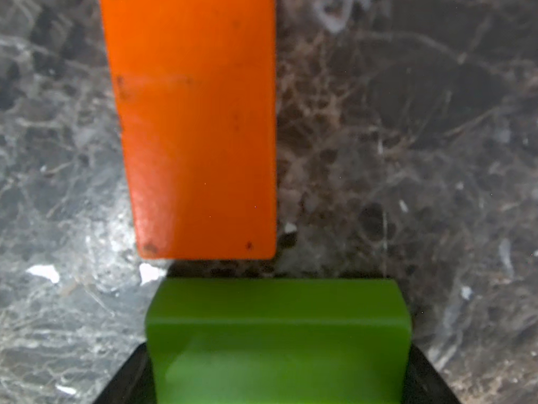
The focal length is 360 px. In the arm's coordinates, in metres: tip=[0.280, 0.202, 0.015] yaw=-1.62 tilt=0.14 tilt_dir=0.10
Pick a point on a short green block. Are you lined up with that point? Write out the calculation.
Short green block: at (276, 346)
Where the gripper would land: (276, 355)
Offset right in the image ≈ 0.000 m
Offset up in the image ≈ 0.013 m
Image right, in the arm's axes = (cos(yaw), sin(yaw)) = (cos(-1.62), sin(-1.62)) = (-0.049, -0.999)
Image up, in the arm's axes = (-sin(yaw), cos(yaw)) = (0.999, -0.049)
Move = offset right × image right + offset up × image up = 0.000 × (-0.049, -0.999) + 0.013 × (0.999, -0.049) = (0.013, -0.001) m
New position = tip + move = (0.280, 0.202) + (0.013, -0.001) = (0.293, 0.201) m
Distance to move = √(0.013² + (-0.001)²) = 0.013 m
Lined up (within 0.02 m)? 0.013 < 0.02, so yes
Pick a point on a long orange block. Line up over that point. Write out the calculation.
Long orange block: at (189, 47)
Where the gripper would land: (276, 355)
Offset right in the image ≈ -0.015 m
Offset up in the image ≈ 0.074 m
Image right, in the arm's axes = (cos(yaw), sin(yaw)) = (cos(-1.62), sin(-1.62)) = (-0.049, -0.999)
Image up, in the arm's axes = (-sin(yaw), cos(yaw)) = (0.999, -0.049)
Move = offset right × image right + offset up × image up = -0.015 × (-0.049, -0.999) + 0.074 × (0.999, -0.049) = (0.075, 0.011) m
New position = tip + move = (0.280, 0.202) + (0.075, 0.011) = (0.355, 0.213) m
Distance to move = √(0.075² + 0.011²) = 0.076 m
Lined up already (within 0.02 m)? 0.076 ≥ 0.02, so no
